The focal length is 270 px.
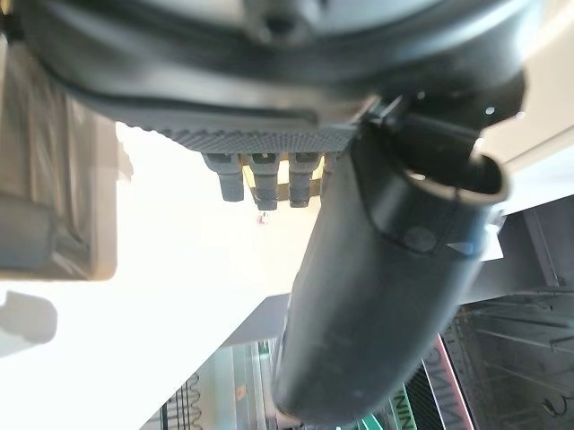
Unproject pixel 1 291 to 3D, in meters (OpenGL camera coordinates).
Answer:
(-0.095, -0.021, -0.085)

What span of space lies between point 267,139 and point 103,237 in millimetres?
87

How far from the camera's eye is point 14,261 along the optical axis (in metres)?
0.082

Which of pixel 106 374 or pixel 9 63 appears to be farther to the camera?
pixel 106 374

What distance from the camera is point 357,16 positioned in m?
0.042

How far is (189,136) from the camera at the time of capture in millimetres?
71

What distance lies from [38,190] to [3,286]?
0.033 metres

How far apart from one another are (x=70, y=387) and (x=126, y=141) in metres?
0.107

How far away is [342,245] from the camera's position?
60 mm

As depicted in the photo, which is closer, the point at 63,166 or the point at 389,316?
the point at 389,316

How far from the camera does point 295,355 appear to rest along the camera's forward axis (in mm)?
81

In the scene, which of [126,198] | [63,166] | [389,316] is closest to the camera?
[389,316]

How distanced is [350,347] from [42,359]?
0.115 meters

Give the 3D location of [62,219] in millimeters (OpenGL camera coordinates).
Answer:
(-83, 2, -95)

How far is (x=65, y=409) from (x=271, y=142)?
0.455 ft

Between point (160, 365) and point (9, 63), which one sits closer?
point (9, 63)

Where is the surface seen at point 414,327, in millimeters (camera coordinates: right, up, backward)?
(26, -23, -61)

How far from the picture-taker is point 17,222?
8.1 cm

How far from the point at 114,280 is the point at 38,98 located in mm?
78

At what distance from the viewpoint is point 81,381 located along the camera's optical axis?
0.117 metres

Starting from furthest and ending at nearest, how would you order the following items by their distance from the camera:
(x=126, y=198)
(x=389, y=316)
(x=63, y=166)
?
1. (x=126, y=198)
2. (x=63, y=166)
3. (x=389, y=316)

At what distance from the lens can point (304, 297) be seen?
0.074m

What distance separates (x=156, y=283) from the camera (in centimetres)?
15.7
